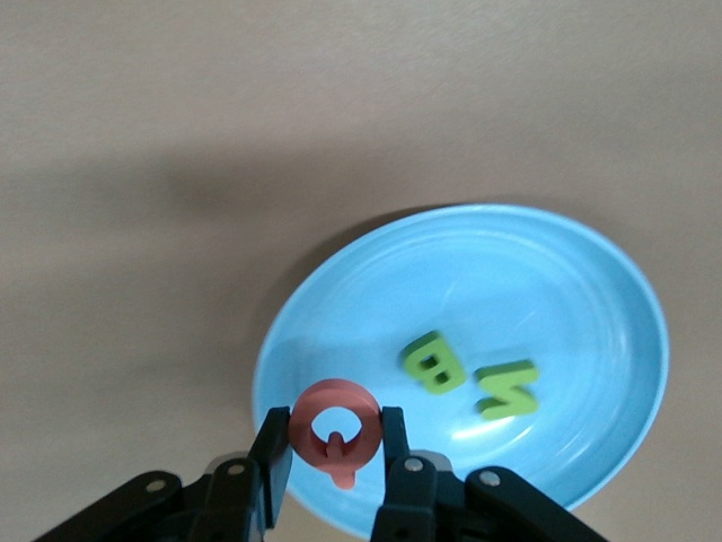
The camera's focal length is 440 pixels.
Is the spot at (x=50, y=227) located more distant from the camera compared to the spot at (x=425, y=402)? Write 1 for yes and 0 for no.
0
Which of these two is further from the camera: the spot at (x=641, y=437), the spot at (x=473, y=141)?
the spot at (x=641, y=437)
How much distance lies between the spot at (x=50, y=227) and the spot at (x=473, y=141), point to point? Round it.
around 19 centimetres
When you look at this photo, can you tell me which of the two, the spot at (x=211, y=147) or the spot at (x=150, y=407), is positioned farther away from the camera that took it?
the spot at (x=150, y=407)
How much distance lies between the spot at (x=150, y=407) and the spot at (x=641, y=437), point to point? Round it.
around 25 centimetres
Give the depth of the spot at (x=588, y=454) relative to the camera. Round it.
around 24 centimetres
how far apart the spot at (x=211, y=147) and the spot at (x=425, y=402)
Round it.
around 16 centimetres
